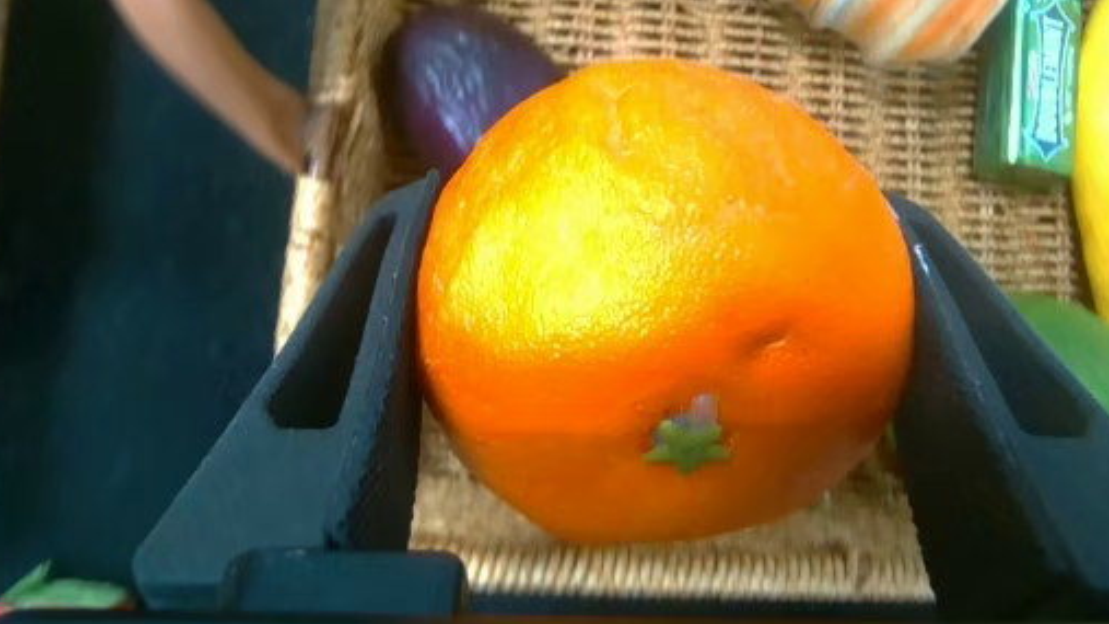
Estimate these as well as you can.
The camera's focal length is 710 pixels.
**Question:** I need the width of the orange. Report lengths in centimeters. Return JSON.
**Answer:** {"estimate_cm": 6.7}

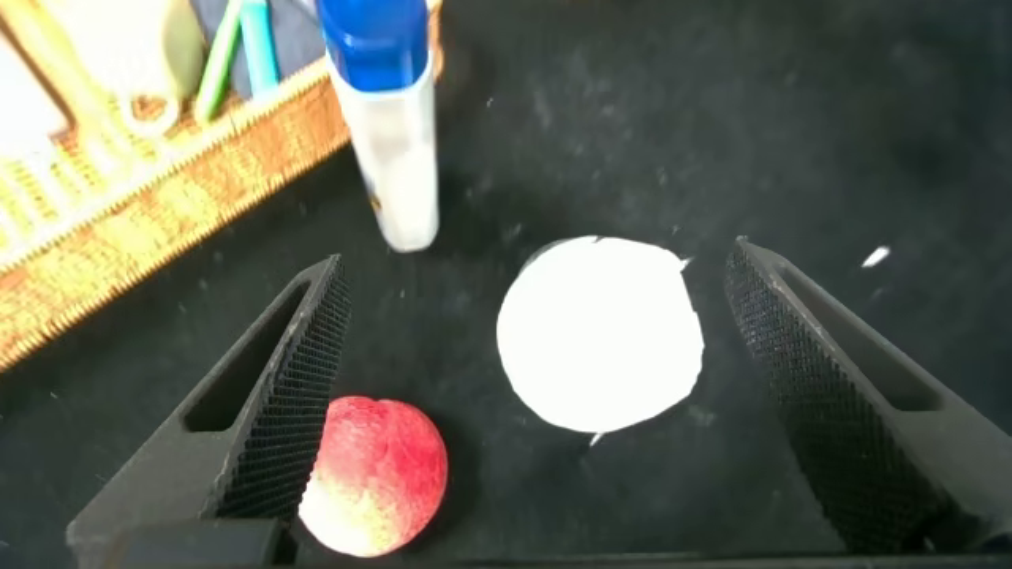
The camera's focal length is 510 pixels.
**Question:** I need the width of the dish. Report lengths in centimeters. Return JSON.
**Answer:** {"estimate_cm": 10.5}

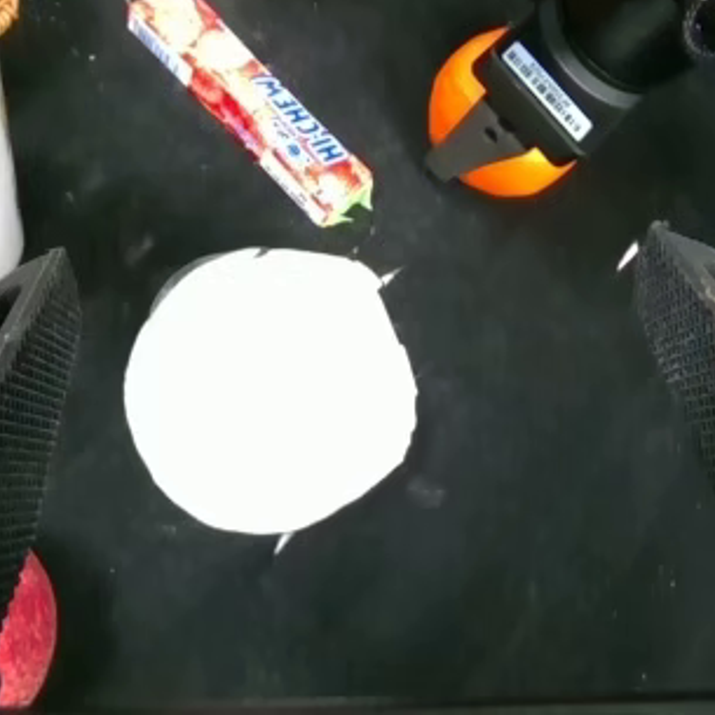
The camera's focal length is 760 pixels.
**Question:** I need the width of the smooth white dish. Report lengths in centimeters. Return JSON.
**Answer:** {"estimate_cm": 10.2}

